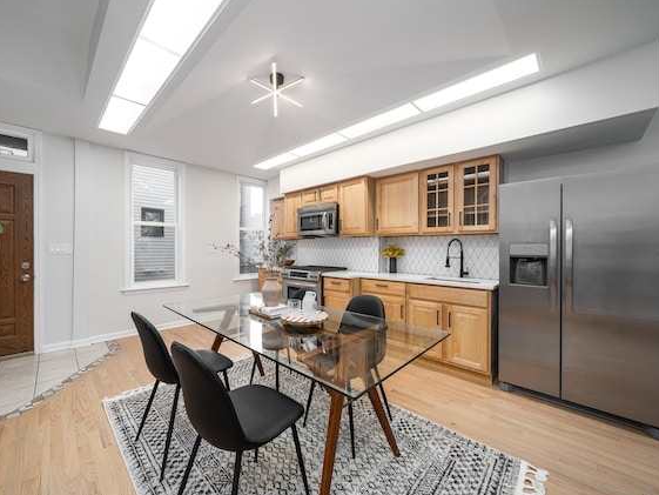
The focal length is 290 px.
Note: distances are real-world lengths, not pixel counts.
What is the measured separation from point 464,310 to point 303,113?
2523 millimetres

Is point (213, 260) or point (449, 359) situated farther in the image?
point (213, 260)

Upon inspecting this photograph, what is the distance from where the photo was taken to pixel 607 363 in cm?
223

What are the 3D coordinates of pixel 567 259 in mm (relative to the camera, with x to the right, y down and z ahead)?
(1847, 92, 2365)

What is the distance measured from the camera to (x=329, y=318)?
2.23 metres

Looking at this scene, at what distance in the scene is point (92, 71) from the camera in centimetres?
216

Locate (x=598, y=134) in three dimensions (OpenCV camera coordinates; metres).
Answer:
(2.22, -0.93, 2.53)

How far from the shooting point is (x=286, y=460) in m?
1.72

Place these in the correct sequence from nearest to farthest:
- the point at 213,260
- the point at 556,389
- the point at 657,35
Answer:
1. the point at 657,35
2. the point at 556,389
3. the point at 213,260

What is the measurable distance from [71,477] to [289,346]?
1393 millimetres

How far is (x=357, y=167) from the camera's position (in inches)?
150

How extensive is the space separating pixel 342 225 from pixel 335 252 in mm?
738

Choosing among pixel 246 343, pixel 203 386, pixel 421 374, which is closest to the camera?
pixel 203 386

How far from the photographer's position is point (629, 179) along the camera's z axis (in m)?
2.17

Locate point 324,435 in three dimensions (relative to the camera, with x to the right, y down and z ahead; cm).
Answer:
(-4, 125, 193)

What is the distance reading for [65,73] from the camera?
238 cm

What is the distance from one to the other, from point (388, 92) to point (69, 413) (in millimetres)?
3597

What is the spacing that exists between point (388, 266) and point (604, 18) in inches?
116

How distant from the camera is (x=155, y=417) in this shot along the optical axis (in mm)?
2046

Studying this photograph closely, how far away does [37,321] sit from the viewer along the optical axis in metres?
3.21

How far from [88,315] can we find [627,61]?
5821 millimetres

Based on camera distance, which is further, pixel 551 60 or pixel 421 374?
pixel 421 374
